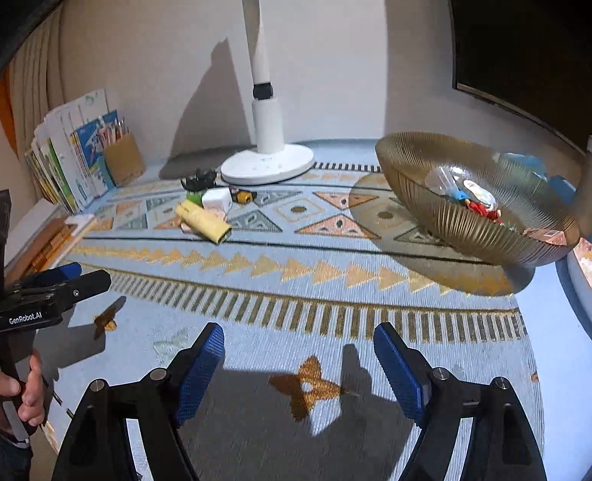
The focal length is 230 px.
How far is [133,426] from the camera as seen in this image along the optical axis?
0.304 ft

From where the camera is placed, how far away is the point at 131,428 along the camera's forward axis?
9.1 cm

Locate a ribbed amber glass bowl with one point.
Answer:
(465,222)

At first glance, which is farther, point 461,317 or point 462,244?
point 462,244

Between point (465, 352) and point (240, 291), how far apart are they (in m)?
0.181

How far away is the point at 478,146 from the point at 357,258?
0.283m

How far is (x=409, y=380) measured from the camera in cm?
6.5

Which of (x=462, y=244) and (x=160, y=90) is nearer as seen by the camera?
(x=462, y=244)

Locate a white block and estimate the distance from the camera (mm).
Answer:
(218,199), 263 mm

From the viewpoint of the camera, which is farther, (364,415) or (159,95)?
(159,95)

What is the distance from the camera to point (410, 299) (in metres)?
0.162

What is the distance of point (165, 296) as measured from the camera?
186 millimetres

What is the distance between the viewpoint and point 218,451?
0.088 meters

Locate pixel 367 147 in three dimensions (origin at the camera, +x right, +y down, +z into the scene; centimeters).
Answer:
(13.6, -17.9, 41.1)

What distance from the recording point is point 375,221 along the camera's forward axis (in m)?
0.243

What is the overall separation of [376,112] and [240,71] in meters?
0.273

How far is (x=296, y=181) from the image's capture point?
1.098 ft

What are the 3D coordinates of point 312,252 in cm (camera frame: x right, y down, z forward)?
(1.5, 1.1, 21.2)

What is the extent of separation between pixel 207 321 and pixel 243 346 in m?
0.038
